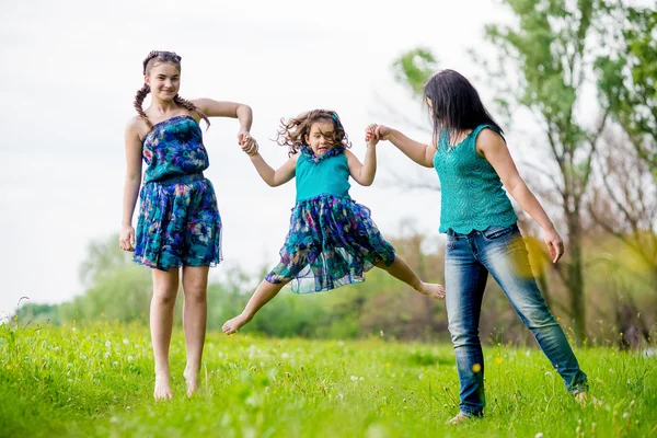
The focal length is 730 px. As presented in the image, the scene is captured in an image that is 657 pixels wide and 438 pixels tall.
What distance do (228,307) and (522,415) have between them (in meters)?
21.8

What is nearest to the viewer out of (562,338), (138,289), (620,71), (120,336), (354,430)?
(354,430)

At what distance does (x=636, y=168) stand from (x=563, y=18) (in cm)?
427

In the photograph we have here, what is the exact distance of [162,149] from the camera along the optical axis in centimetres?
475

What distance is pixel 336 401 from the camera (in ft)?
13.3

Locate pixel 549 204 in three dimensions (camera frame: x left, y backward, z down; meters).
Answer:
(-5.68, -18.73, -0.38)

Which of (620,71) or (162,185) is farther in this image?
(620,71)

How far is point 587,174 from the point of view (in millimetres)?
17562

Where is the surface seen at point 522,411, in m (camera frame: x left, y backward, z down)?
(-1.16, -4.36, 1.15)

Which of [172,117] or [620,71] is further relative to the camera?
[620,71]

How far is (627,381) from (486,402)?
880mm

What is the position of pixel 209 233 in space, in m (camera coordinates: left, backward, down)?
(0.79, -4.82, 0.10)

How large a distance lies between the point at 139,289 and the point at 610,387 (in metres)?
21.4

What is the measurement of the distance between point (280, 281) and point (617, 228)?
655 inches

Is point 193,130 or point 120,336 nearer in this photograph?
point 193,130

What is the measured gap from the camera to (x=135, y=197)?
490 centimetres

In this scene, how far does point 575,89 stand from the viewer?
1734cm

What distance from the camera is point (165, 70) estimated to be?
4.81 metres

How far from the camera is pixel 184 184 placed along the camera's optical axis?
476 cm

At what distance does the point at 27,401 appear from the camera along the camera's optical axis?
4012mm

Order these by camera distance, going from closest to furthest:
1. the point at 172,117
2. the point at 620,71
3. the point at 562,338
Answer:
the point at 562,338 < the point at 172,117 < the point at 620,71

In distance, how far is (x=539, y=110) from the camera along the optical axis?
17641 mm

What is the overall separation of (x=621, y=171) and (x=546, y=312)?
51.8ft
